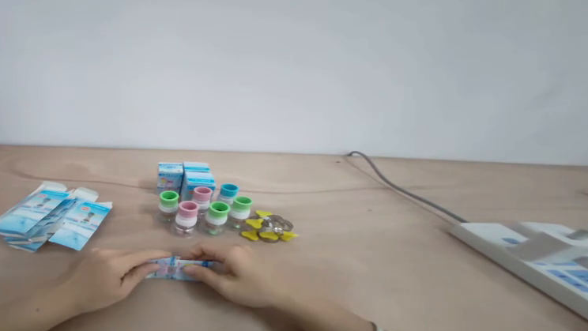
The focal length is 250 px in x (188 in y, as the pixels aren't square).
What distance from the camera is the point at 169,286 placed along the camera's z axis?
0.264m

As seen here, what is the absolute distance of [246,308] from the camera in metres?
0.282

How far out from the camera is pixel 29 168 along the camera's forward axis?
35.1 centimetres

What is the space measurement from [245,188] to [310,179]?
0.167m

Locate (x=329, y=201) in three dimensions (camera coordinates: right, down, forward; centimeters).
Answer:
(6.0, 9.1, 58.0)

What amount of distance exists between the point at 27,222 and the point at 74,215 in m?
0.069

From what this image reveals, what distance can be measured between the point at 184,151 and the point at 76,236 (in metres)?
0.426

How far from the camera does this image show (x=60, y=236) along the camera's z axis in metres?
0.229

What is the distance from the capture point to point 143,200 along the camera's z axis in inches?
15.56

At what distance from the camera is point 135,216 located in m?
0.349

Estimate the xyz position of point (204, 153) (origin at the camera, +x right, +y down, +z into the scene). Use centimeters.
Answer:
(-21.1, -4.8, 67.3)

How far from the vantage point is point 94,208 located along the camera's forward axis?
304 mm

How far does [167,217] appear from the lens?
0.351 m

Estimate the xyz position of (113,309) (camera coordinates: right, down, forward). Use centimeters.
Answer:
(-17.0, 20.7, 21.3)

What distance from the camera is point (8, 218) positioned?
194 mm

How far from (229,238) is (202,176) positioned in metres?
0.133
